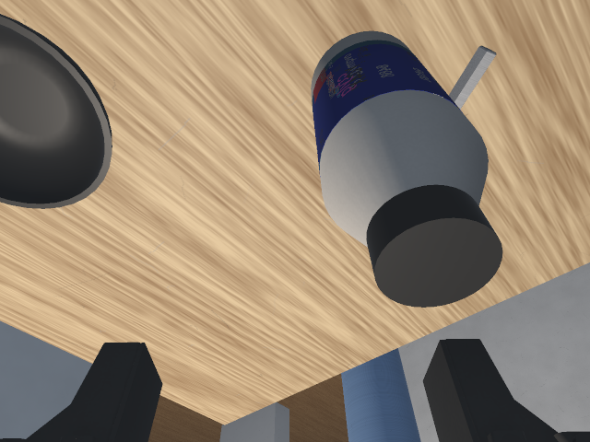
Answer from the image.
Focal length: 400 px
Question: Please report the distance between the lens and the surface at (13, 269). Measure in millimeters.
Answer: Estimated at 259 millimeters.

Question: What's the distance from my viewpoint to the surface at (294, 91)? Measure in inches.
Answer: That's 7.4 inches.

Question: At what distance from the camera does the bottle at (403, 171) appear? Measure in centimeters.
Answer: Maybe 10.0 centimeters.

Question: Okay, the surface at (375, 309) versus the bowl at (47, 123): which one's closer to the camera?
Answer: It looks like the bowl at (47, 123) is nearer.

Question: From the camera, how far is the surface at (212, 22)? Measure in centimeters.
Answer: 16.8 centimeters, roughly.

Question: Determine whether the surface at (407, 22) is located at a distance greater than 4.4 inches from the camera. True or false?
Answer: True

